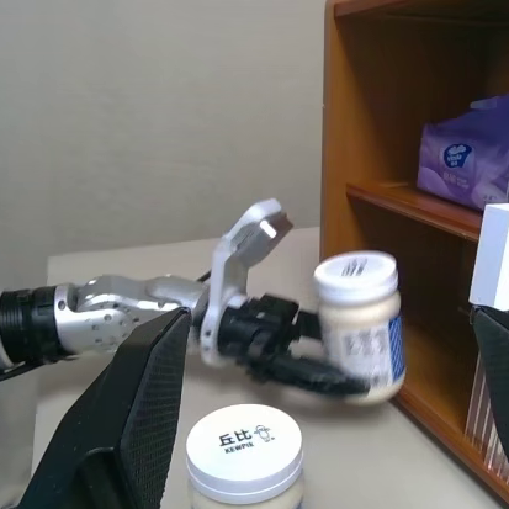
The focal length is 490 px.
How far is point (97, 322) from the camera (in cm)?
34.4
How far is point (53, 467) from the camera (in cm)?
6.5
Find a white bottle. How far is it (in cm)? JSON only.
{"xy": [355, 282], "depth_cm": 29.7}
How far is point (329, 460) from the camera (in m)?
0.317
